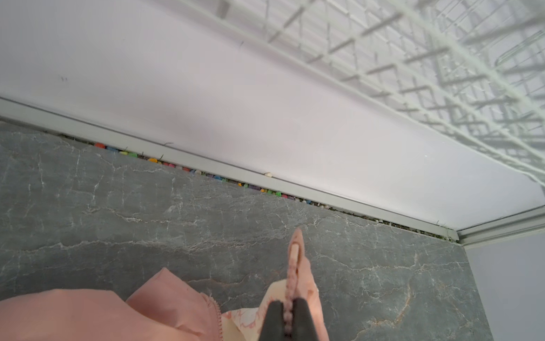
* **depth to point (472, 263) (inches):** 20.4
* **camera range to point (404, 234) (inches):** 17.6
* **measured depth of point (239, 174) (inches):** 14.3
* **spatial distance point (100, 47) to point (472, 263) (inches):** 29.5
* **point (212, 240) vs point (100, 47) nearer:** point (100, 47)
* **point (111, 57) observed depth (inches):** 9.4
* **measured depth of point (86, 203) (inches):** 10.1
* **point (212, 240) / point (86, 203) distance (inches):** 5.4
